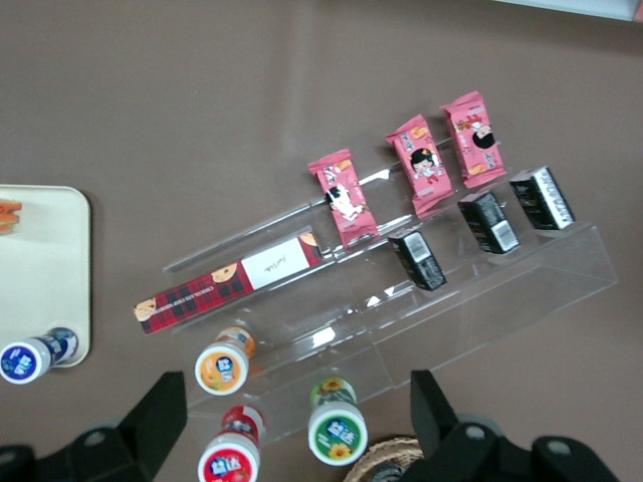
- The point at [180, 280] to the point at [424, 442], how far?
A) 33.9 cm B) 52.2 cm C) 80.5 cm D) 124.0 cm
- B)
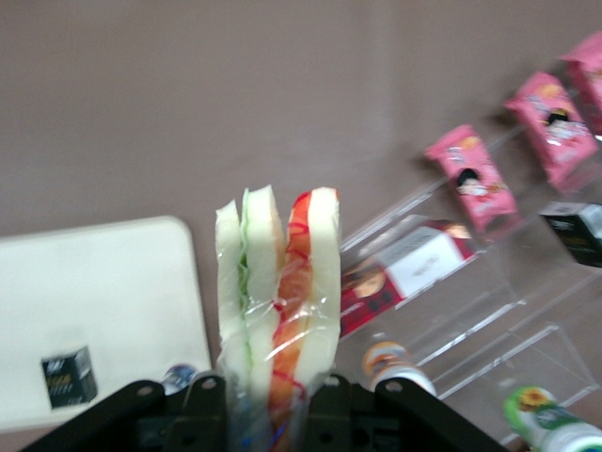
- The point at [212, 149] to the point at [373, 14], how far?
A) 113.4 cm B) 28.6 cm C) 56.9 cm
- B)
